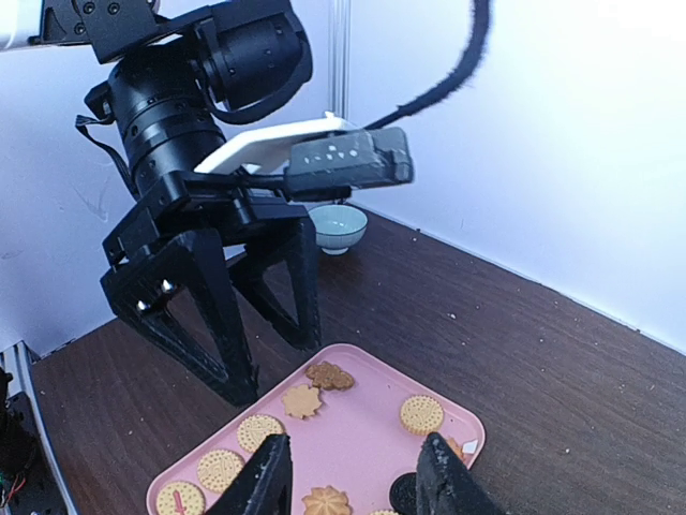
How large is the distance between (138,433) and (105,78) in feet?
1.510

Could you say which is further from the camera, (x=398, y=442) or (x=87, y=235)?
(x=87, y=235)

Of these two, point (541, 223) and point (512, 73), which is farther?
point (541, 223)

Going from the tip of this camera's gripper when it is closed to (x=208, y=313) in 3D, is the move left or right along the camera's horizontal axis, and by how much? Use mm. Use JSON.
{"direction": "left", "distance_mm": 55}

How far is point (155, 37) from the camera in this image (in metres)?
0.142

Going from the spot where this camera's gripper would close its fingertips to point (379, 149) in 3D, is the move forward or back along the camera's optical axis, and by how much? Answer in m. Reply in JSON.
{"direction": "forward", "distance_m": 0.041}

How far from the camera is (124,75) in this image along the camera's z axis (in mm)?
163

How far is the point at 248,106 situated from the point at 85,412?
405 millimetres

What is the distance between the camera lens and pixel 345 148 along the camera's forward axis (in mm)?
136

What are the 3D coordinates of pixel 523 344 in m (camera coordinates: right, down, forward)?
(0.246, 0.126, 0.460)

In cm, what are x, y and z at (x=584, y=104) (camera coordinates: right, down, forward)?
(35.6, -22.6, 43.6)

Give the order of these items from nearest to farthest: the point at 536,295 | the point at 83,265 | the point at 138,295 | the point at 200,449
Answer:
the point at 138,295
the point at 200,449
the point at 83,265
the point at 536,295

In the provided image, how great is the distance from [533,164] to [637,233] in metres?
0.208

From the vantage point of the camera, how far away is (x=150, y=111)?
16.2cm

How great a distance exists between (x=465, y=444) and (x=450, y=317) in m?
0.210

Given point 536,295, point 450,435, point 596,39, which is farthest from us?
point 536,295

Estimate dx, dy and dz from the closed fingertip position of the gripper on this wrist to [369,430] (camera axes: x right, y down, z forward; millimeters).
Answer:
(20, 130, 260)

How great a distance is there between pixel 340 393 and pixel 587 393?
323 millimetres

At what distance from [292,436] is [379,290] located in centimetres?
27.6

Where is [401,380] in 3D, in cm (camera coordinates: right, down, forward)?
(6.2, 14.6, 40.5)

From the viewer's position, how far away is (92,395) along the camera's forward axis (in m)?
0.356

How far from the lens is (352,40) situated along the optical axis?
26.08 inches

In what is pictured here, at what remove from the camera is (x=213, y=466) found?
29.7cm

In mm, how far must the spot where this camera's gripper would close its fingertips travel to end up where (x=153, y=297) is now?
101

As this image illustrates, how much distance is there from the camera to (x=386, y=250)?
654 mm

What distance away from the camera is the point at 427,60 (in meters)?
0.581

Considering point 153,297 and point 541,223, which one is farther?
point 541,223
